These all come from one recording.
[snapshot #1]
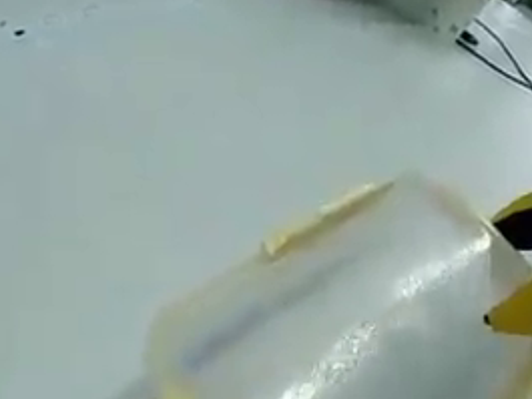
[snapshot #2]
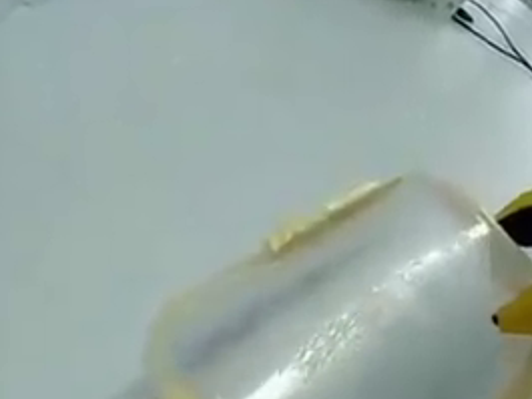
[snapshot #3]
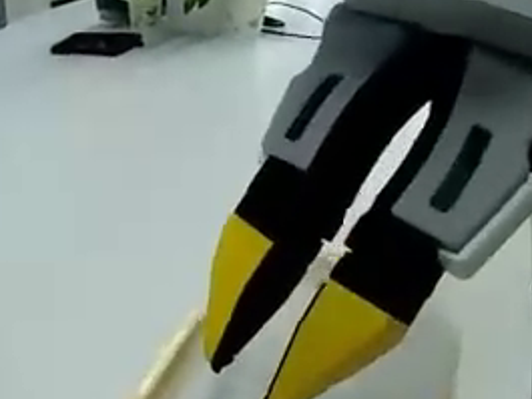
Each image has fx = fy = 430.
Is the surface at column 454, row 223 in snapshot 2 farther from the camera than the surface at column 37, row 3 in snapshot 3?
nope

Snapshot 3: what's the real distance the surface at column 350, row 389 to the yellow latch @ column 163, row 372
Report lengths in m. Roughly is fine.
0.11

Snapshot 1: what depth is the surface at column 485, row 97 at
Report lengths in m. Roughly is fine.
0.52

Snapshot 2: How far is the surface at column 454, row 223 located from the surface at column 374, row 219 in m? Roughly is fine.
0.04

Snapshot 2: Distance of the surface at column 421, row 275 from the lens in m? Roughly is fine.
0.17

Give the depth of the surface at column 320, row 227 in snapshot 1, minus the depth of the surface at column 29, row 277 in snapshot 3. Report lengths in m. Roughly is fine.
-0.09

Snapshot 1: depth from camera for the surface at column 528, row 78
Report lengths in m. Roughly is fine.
0.70

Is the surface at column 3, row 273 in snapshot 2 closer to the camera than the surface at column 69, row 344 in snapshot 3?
yep

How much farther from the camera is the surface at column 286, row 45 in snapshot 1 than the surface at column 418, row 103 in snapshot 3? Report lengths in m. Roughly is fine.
0.29

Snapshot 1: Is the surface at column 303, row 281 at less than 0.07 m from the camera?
nope

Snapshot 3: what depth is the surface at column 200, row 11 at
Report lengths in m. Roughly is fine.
0.69

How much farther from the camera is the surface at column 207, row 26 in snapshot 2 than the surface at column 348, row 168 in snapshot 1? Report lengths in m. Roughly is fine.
0.07

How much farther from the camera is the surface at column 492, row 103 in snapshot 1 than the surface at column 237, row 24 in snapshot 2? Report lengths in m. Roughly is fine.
0.12

